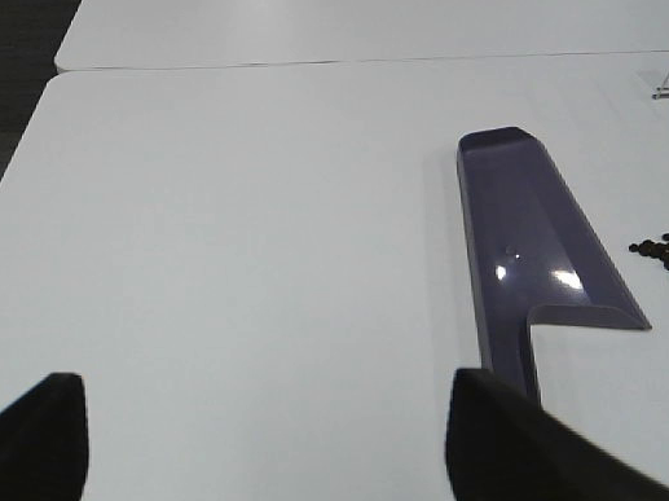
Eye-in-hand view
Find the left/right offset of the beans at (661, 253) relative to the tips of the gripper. 29.0 cm right
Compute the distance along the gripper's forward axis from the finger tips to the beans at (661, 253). 32.7 cm
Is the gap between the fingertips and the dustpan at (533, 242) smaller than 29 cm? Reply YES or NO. NO
